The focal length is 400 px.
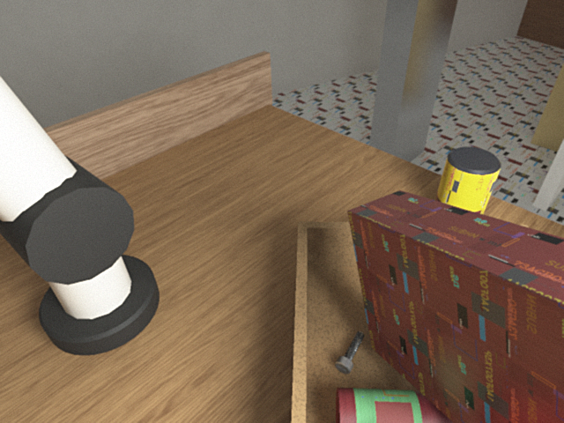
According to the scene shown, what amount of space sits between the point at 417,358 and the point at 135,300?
1.098ft

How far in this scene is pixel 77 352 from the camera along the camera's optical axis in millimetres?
475

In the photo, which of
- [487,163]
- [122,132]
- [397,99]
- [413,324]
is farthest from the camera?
[397,99]

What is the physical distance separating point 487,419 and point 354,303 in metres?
0.241

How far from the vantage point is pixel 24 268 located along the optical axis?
1.960 ft

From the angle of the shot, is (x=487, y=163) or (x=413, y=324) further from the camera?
(x=487, y=163)

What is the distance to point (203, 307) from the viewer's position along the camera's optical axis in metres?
0.534

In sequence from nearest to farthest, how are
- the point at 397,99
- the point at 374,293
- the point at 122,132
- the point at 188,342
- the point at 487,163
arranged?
the point at 374,293 → the point at 188,342 → the point at 487,163 → the point at 122,132 → the point at 397,99

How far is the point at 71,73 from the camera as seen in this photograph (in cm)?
233.2

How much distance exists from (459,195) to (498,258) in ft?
1.207

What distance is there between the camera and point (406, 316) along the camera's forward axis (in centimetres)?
35.2

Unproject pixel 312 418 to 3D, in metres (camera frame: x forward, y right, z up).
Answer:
(0.417, 0.031, -0.214)

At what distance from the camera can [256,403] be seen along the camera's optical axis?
17.08 inches

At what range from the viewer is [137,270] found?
1.771 feet

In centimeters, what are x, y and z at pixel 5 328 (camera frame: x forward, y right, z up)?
(51.7, -35.4, -15.0)

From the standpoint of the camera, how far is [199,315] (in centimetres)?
52.3

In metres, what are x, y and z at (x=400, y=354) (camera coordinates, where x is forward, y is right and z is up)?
(0.386, 0.113, -0.137)

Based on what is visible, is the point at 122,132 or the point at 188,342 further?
the point at 122,132

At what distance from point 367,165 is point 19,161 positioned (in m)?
0.591

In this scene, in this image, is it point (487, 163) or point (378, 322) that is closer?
point (378, 322)

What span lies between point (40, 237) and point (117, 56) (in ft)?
7.757

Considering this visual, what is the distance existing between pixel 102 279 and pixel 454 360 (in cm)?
37.1

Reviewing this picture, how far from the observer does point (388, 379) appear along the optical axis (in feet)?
1.467
